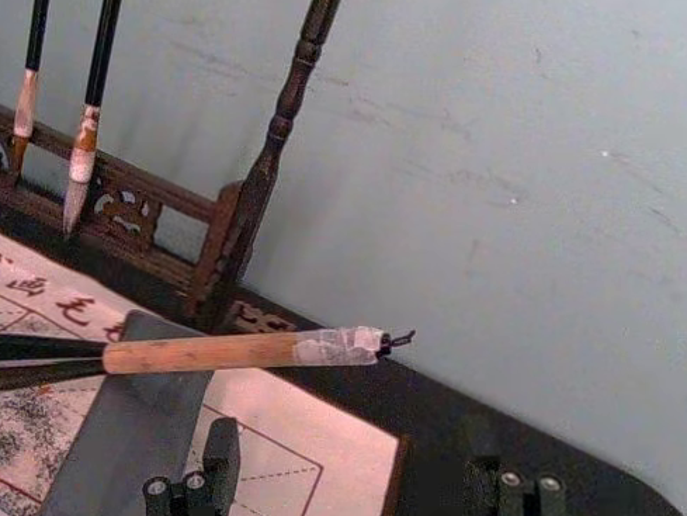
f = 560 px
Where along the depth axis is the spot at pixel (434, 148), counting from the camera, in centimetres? Depth: 38.9 centimetres.
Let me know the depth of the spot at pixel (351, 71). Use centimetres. The spot at pixel (351, 71) sits about 38.4 centimetres away.
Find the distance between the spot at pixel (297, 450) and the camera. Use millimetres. I'd estimate 321 millimetres.
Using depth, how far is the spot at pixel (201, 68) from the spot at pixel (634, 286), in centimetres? Approximately 34.9 centimetres.
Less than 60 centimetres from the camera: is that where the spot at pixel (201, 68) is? yes
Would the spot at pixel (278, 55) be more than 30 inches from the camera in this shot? no
